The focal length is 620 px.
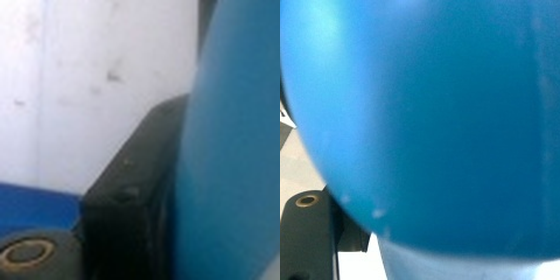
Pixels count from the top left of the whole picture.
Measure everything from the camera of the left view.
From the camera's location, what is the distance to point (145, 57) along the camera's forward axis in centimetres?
35.3

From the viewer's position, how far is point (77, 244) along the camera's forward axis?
0.260 feet

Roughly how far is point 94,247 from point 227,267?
1.7 cm

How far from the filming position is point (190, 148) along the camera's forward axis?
0.077 m

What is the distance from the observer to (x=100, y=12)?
1.152ft

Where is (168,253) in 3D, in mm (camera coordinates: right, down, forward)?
(4, 14, 81)

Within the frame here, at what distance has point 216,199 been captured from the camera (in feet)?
0.235

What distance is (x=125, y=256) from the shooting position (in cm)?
7.9

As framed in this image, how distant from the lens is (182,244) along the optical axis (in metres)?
0.078

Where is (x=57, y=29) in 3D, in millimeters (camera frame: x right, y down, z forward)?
(-43, -61, 362)

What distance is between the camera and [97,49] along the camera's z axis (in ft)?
1.179

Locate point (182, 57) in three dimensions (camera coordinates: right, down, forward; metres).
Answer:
(0.024, -0.045, 0.346)

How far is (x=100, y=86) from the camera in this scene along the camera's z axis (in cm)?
36.7

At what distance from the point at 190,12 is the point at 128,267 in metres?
0.271

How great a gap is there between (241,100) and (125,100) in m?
0.297
